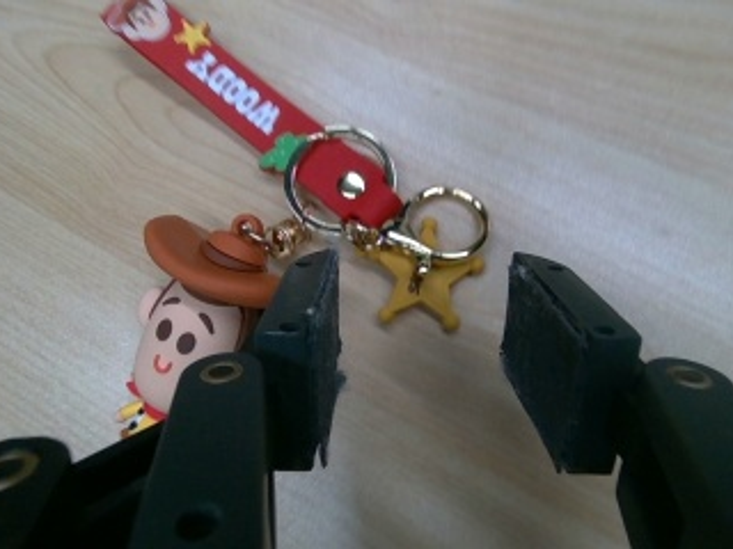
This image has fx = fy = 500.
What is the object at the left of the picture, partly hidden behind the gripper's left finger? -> It is a small cartoon figure wearing a brown hat.
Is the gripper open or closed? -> The gripper is open, with a gap between its two fingers.
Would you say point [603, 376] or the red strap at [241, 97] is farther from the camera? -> red strap at [241, 97]
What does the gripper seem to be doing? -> It seems to be moving in to pick up an item from the table.
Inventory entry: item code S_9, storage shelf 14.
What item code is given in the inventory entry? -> S_9
